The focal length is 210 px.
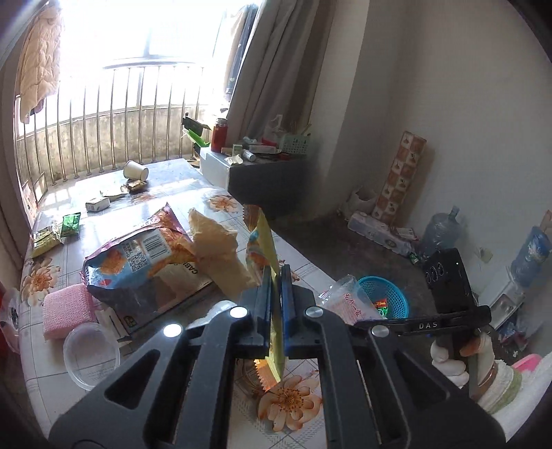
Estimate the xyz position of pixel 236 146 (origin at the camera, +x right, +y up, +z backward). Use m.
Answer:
(-0.211, 0.375, -1.037)

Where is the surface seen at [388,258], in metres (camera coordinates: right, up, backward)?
(0.740, -0.257, -1.266)

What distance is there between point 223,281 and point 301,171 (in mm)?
1124

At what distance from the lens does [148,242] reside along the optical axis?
0.225 metres

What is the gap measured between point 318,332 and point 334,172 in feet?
4.591

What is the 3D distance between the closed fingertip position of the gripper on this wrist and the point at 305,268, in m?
0.269

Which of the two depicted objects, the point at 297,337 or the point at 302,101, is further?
the point at 302,101

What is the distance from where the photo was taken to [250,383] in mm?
198

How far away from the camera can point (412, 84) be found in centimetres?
114.1

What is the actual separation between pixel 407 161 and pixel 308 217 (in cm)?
81.7

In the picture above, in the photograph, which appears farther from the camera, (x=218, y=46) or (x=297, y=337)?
(x=218, y=46)

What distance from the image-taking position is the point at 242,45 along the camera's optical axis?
1.227m

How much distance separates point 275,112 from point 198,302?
4.094ft

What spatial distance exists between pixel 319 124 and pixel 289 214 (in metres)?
0.650

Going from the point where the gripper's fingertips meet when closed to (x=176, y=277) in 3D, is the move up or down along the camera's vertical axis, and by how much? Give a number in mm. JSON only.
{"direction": "down", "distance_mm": 51}

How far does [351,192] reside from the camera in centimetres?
164.8

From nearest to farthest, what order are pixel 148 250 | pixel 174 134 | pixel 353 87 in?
1. pixel 148 250
2. pixel 353 87
3. pixel 174 134

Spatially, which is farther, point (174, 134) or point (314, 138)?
point (174, 134)

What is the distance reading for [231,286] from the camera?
299 mm

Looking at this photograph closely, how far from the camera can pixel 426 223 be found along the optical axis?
1.366 meters

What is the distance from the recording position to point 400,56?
1097mm

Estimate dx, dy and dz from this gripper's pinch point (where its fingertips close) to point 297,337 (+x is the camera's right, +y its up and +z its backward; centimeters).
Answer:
(0.7, -0.6, 6.6)

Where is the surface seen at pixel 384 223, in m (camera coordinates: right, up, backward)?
(0.793, -0.031, -1.430)

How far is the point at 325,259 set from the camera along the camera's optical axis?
1.158 metres

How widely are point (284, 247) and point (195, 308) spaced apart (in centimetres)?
22.0

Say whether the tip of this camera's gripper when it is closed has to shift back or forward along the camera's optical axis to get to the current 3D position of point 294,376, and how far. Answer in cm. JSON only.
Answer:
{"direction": "forward", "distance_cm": 8.5}

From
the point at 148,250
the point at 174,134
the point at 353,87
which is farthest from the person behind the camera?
the point at 174,134
